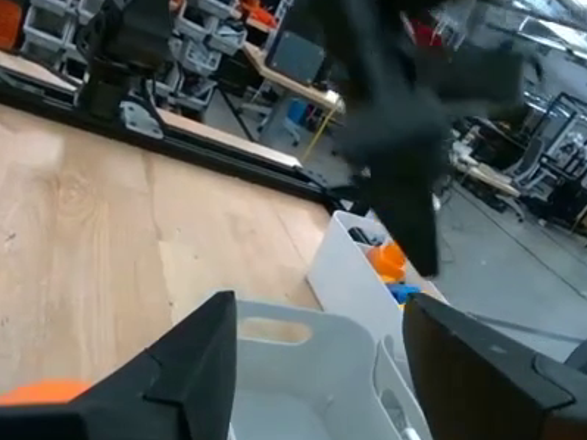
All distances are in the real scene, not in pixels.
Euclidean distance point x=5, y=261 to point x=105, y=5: 34.7 cm
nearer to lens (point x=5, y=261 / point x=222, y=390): Point x=222, y=390
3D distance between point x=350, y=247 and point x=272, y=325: 15.3 cm
